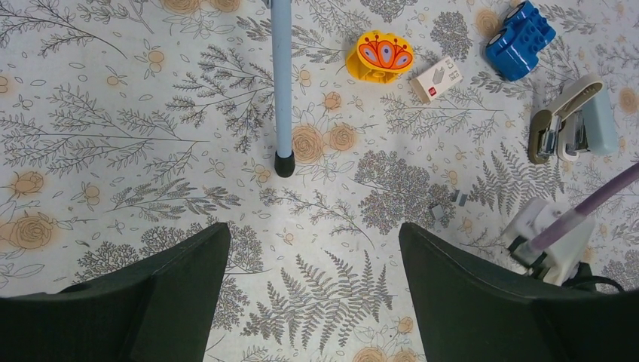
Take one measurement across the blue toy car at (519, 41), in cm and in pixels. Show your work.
Real span ≈ 5.5 cm
Edges: (503, 26), (537, 58)
Span in the image = √((537 - 503)² + (58 - 26)²) = 47 px
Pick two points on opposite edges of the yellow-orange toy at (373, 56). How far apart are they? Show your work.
Real span ≈ 6.3 cm
Edges: (350, 52), (411, 63)
Span in the image = √((411 - 350)² + (63 - 52)²) = 62 px
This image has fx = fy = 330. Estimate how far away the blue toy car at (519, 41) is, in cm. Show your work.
Distance from the camera = focal length × real span / span in the image = 330 × 5.5 / 47 = 38.6 cm
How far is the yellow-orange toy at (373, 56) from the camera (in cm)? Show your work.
Distance from the camera = focal length × real span / span in the image = 330 × 6.3 / 62 = 33.5 cm
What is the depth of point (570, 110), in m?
0.392
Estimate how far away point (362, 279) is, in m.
0.338
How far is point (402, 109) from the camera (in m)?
0.363
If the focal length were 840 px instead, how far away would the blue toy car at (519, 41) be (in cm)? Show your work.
Distance from the camera = focal length × real span / span in the image = 840 × 5.5 / 47 = 98.3 cm
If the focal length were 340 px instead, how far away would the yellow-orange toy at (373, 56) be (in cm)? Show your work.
Distance from the camera = focal length × real span / span in the image = 340 × 6.3 / 62 = 34.5 cm
